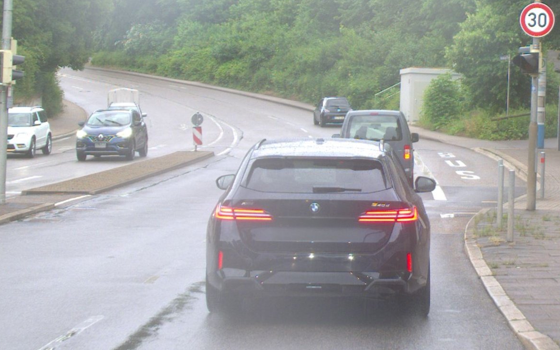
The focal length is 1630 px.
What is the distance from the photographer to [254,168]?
12624mm

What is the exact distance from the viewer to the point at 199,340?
12174 mm

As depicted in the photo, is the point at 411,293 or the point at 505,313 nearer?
the point at 411,293

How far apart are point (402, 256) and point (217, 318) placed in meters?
1.50

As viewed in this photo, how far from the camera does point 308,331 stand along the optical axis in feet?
41.1

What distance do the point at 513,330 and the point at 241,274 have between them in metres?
2.16

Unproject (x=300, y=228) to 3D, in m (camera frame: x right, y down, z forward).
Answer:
(0.16, 0.40, 12.53)

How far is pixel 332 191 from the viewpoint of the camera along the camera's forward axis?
12.6m

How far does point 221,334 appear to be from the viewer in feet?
40.3

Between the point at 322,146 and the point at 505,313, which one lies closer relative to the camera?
the point at 322,146

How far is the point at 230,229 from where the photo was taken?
12.6m

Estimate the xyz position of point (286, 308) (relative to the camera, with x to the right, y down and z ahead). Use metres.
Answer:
(0.05, 1.02, 12.55)

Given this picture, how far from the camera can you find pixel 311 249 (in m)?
12.6

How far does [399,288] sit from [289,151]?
1348 mm

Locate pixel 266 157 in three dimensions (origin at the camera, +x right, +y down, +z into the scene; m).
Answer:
(-0.10, -0.14, 12.63)

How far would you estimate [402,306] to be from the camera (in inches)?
491

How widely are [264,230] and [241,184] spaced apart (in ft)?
1.27

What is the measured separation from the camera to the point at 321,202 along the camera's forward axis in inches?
492

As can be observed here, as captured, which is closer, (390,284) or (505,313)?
(390,284)

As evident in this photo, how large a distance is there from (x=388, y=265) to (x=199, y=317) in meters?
1.52

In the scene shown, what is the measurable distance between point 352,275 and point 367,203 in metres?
0.56
